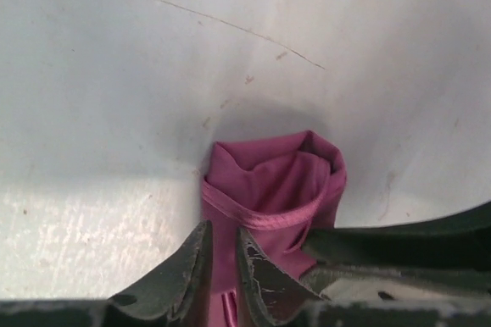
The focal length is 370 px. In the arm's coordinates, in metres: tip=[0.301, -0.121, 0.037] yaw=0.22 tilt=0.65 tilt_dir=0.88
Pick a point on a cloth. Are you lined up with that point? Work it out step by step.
Cloth: at (274, 181)
Spot straight below the gripper: (187, 202)
Gap right in the picture ≈ 0.036 m
Gap up in the picture ≈ 0.010 m
Picture right, in the arm's axes = (cos(yaw), sin(yaw)) = (cos(0.22), sin(0.22)) = (0.976, 0.218)
Picture up, in the arm's axes = (-sin(yaw), cos(yaw)) = (-0.218, 0.976)
Move = gap right × picture right + gap up × picture up = 0.036 × (0.976, 0.218) + 0.010 × (-0.218, 0.976) = (0.033, 0.018) m
New position = tip + move = (0.301, -0.121) + (0.033, 0.018) = (0.334, -0.103) m
Distance to move = √(0.033² + 0.018²) = 0.038 m
Lined up (within 0.02 m)? 0.038 ≥ 0.02, so no
